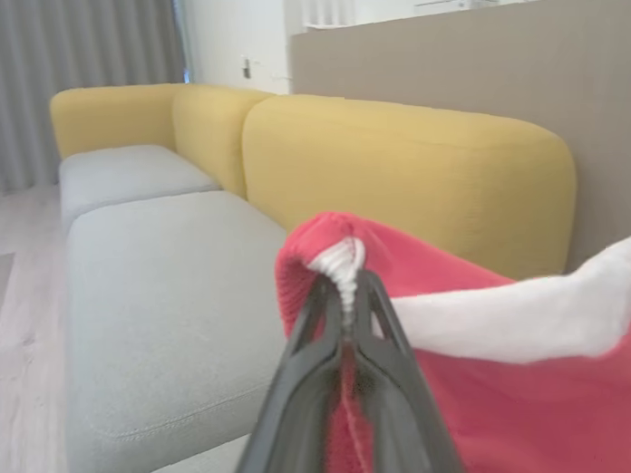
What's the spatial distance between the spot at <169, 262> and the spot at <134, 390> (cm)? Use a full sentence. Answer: Taking depth into account, the spot at <169, 262> and the spot at <134, 390> are 41.7 cm apart.
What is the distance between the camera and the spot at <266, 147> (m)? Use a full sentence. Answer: The spot at <266, 147> has a depth from the camera of 1.408 m.
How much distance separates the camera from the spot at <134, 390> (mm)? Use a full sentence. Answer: Relative to the camera, the spot at <134, 390> sits at a depth of 647 mm.
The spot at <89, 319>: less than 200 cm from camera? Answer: Yes
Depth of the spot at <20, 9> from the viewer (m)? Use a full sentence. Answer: Measured from the camera, the spot at <20, 9> is 2.950 m away.
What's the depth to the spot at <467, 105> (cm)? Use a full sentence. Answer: From the viewpoint of this photo, the spot at <467, 105> is 104.7 cm away.
